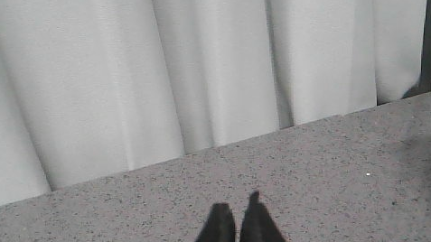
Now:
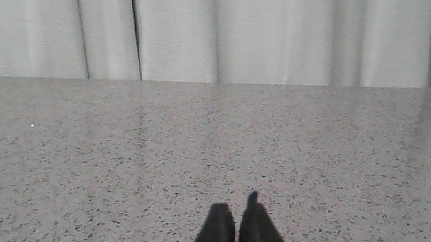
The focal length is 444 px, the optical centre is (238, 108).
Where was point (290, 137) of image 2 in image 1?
out of view
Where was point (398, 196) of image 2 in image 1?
out of view
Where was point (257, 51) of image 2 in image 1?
[89, 139]
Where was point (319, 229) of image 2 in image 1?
out of view
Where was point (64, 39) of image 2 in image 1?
out of view
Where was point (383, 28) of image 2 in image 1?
[227, 87]
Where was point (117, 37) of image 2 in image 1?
out of view
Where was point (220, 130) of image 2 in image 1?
out of view
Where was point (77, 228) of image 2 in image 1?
out of view
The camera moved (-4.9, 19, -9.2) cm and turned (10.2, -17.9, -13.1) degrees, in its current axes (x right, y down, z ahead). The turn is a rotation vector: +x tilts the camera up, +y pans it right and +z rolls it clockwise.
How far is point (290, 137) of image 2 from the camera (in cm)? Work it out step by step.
Match in image 1: out of view, so can't triangulate
Depth by eye ≈ 44.1 cm
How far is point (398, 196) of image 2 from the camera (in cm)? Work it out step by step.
Match in image 1: out of view, so can't triangulate
Depth by eye ≈ 33.8 cm
